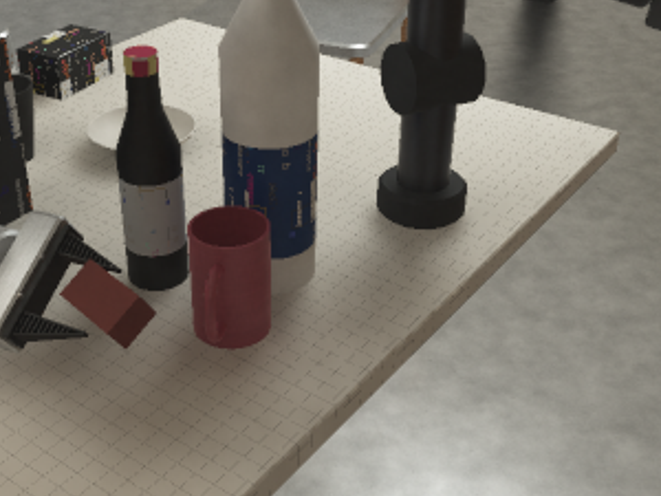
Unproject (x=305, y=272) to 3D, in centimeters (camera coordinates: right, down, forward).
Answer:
(-2.5, 2.3, 90.2)

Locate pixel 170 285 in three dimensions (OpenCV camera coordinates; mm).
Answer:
(-155, 36, 897)

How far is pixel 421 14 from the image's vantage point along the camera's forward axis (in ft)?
2.958

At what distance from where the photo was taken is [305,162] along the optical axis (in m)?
0.836

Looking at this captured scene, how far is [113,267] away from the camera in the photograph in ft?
2.256

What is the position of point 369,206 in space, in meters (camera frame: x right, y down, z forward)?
(0.041, -0.046, 1.043)

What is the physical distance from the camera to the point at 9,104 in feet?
3.084

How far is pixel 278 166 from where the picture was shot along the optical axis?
32.39 inches

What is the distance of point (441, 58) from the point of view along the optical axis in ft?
3.017

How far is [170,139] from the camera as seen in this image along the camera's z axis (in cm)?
83.0

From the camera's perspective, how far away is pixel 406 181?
1.000 metres

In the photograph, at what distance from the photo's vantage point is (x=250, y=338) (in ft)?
2.706
